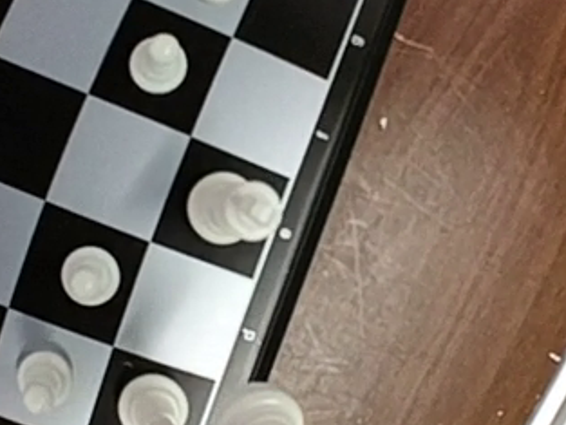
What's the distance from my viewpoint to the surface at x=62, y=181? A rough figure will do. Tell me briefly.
It's roughly 16 cm from the lens.

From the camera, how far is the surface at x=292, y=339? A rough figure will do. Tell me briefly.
I'd estimate 20 cm.

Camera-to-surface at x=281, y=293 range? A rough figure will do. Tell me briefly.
It's 18 cm away.

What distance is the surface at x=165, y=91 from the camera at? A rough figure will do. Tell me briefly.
17 cm from the camera.

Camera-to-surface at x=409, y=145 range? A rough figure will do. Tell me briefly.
I'd say 21 cm.

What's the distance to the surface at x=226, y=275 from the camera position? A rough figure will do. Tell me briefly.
Maybe 17 cm.

